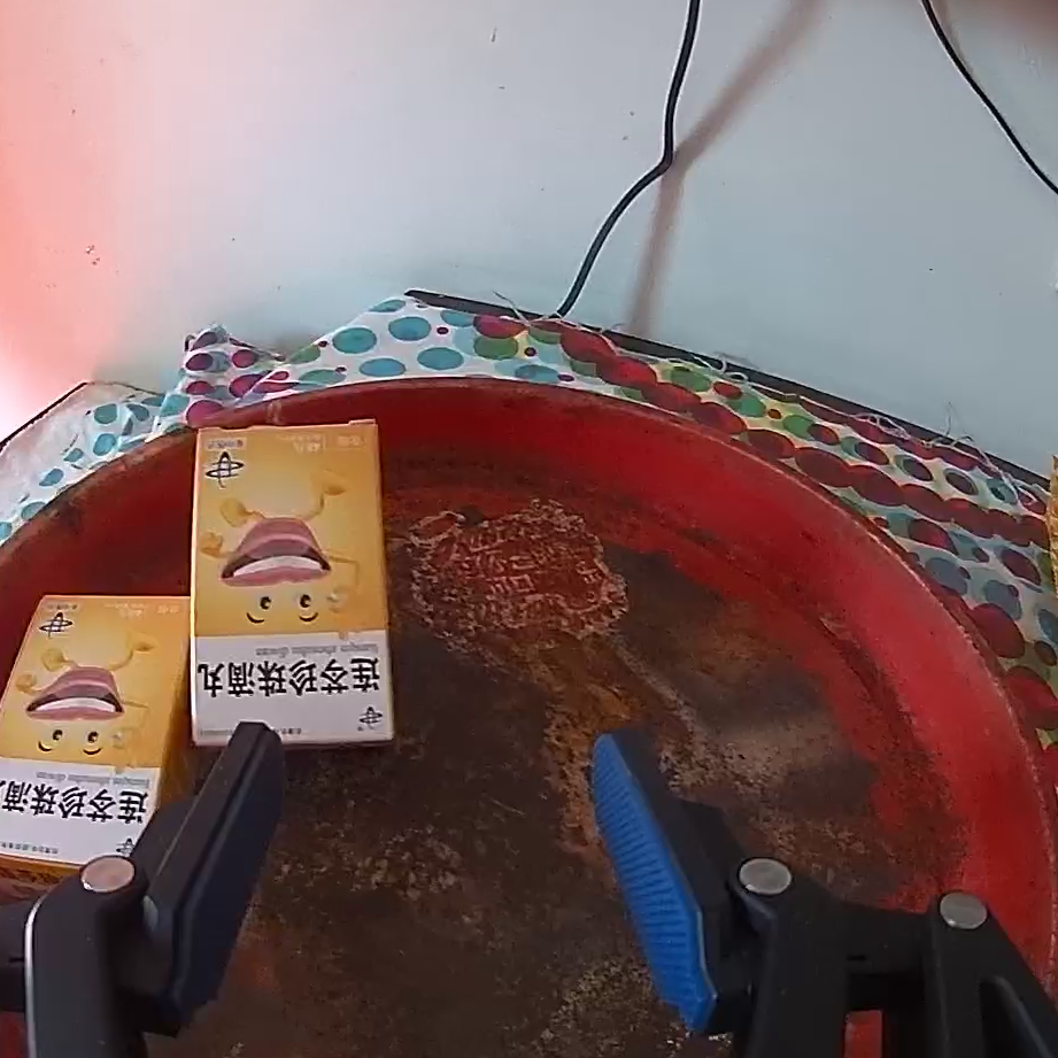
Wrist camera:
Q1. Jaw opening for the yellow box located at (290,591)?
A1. 0.050m

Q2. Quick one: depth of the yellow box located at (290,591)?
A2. 0.177m

